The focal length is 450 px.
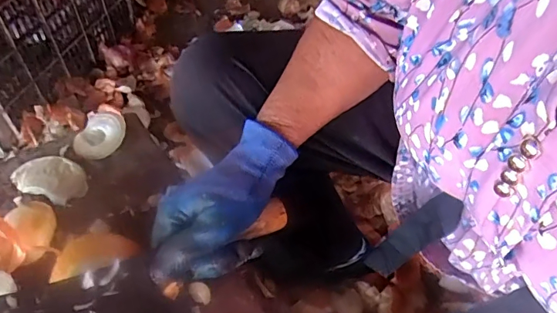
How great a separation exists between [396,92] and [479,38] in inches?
3.98

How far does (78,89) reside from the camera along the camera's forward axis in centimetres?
80.0

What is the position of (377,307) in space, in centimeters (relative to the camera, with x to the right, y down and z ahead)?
(14.2, 21.6, 63.9)

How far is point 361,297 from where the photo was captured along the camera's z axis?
2.138 ft

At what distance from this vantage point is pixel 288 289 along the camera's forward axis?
61.4 centimetres

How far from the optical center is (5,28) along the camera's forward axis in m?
0.65

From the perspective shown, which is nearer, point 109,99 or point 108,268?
point 108,268

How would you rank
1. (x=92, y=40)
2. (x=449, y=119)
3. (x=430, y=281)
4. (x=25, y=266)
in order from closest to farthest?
(x=449, y=119), (x=25, y=266), (x=430, y=281), (x=92, y=40)

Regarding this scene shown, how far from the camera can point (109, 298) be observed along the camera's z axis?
31.3 cm

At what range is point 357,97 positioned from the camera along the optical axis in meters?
0.41

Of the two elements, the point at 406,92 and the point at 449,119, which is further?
the point at 406,92

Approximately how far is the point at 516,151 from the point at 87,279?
27.9 centimetres

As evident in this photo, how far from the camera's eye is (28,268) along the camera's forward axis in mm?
379

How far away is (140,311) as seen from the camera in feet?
1.06

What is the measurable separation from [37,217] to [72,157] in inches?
3.05

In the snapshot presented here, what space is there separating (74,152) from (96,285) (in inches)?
7.59

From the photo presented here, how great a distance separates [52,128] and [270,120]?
55.0 centimetres

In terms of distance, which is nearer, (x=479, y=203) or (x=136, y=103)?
(x=479, y=203)

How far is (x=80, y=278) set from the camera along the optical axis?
0.30 m

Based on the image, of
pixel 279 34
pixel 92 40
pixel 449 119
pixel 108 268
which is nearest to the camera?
pixel 449 119

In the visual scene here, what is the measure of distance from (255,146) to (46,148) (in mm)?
239

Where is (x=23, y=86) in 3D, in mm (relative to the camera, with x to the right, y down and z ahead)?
(-413, -113, 723)

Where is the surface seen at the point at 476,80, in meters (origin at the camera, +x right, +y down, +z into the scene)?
(0.112, -0.043, 0.253)
